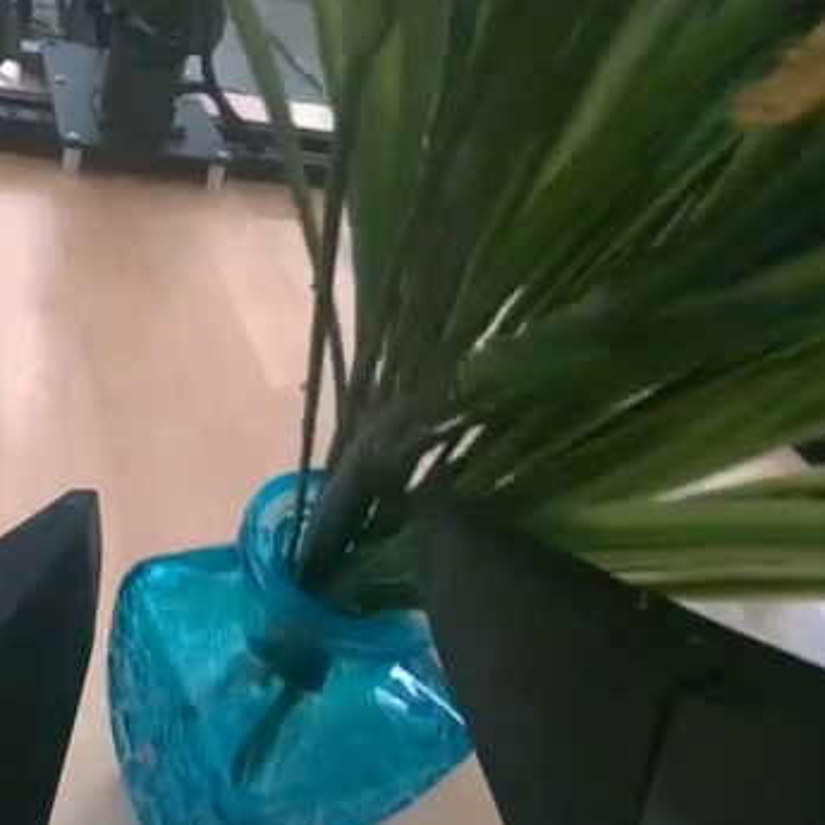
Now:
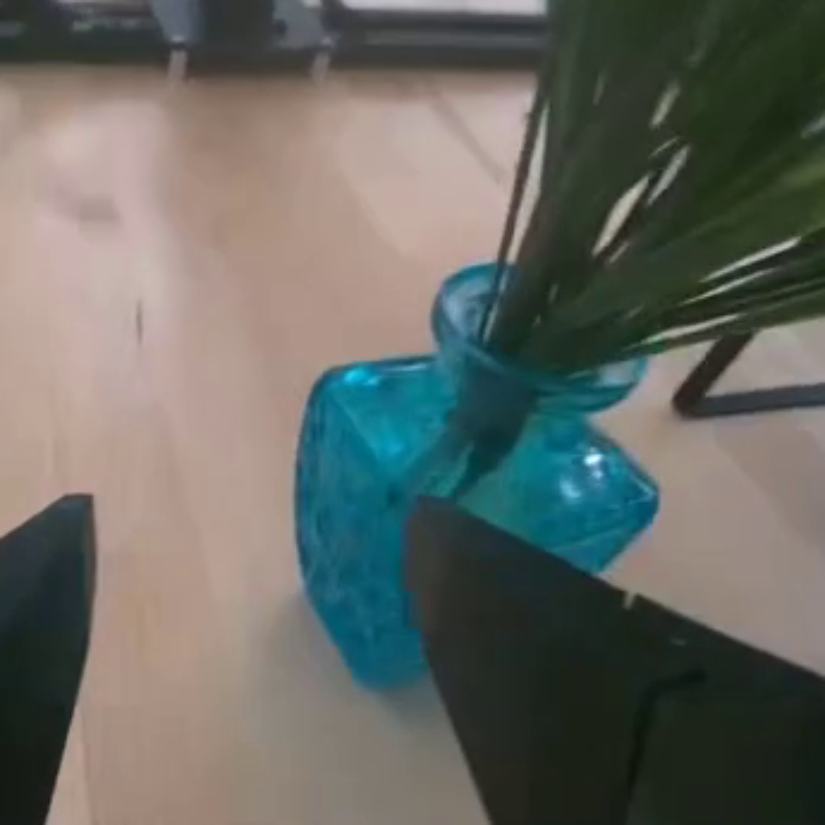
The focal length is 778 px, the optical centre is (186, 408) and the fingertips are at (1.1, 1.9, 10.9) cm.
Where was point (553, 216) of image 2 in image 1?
[367, 423]
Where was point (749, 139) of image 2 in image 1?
[549, 425]
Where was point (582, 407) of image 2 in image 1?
[381, 655]
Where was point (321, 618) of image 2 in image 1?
[134, 808]
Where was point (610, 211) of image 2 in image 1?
[419, 459]
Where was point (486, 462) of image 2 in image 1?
[295, 697]
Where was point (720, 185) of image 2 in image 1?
[517, 459]
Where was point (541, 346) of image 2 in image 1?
[350, 581]
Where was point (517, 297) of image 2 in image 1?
[329, 515]
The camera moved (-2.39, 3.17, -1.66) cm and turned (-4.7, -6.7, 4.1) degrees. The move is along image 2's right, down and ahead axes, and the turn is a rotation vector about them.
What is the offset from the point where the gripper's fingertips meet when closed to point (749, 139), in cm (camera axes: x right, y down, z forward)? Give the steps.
In image 1: (549, 425)
Lens distortion: small
With the camera's turn undone = (549, 425) rotated by (4.7, 6.7, -4.1) degrees = (666, 329)
Shift in y = 329 - 139 = 190 px
Pixels from centre = 329 - 408 = -79 px
Depth = (focal length * move down - pixels from centre * move ahead) / shift = (778 * 3.17 - (-79) * (-1.66)) / 190 = (2466.26 - 131.14) / 190 = 2335.12 / 190 = 12.3 cm
Right of the camera = (x - centre x) * depth / focal length = (749 - 186) * 12.3 / 778 = 8.9 cm
Down from the camera = (y - centre y) * depth / focal length = (139 - 408) * 12.3 / 778 = -4.3 cm
From the fingertips = (right, down, depth) - fingertips = (8.9, -4.3, 12.3) - (1.1, 1.9, 10.9) = (7.8, -6.2, 1.4) cm
Between the fingers? no
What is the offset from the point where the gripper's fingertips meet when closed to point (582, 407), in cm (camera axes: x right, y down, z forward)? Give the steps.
In image 1: (381, 655)
Lens distortion: small
With the camera's turn undone = (381, 655) rotated by (4.7, 6.7, -4.1) degrees = (491, 576)
Shift in y = 576 - 407 = 169 px
Pixels from centre = 576 - 408 = 168 px
Depth = (focal length * move down - pixels from centre * move ahead) / shift = (778 * 3.17 - 168 * (-1.66)) / 169 = (2466.26 - (-278.88)) / 169 = 2745.14 / 169 = 16.2 cm
Right of the camera = (x - centre x) * depth / focal length = (582 - 186) * 16.2 / 778 = 8.2 cm
Down from the camera = (y - centre y) * depth / focal length = (407 - 408) * 16.2 / 778 = 0.0 cm
From the fingertips = (right, down, depth) - fingertips = (8.2, 0.0, 16.2) - (1.1, 1.9, 10.9) = (7.1, -1.9, 5.3) cm
Between the fingers? no
